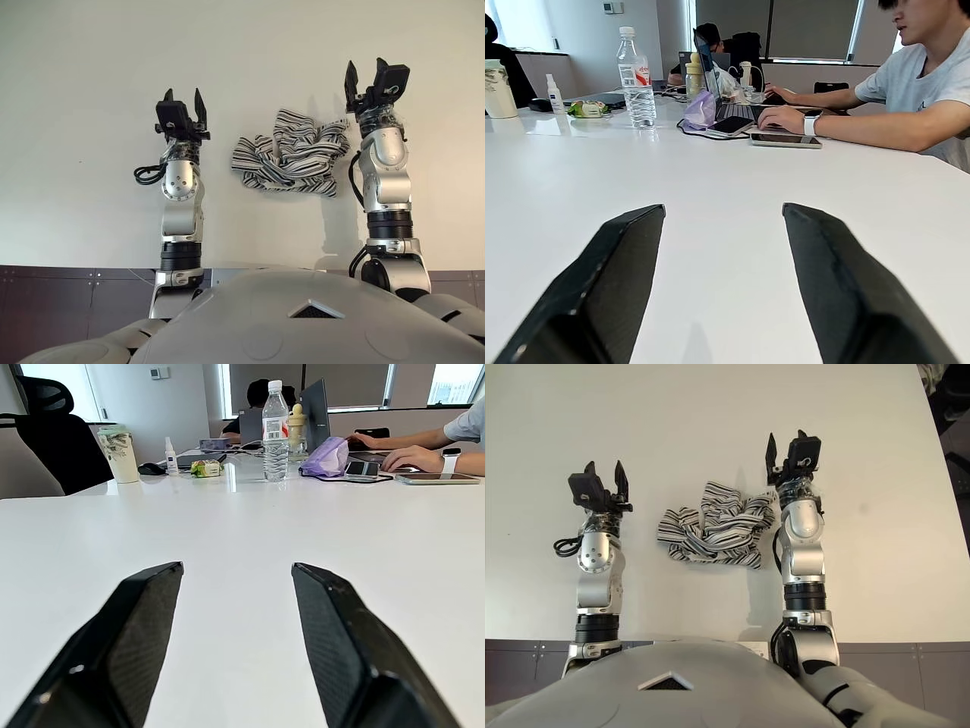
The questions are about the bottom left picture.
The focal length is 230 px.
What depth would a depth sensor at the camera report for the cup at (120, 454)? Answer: ~65cm
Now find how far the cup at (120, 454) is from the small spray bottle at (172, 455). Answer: ~16cm
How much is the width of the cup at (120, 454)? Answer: ~7cm
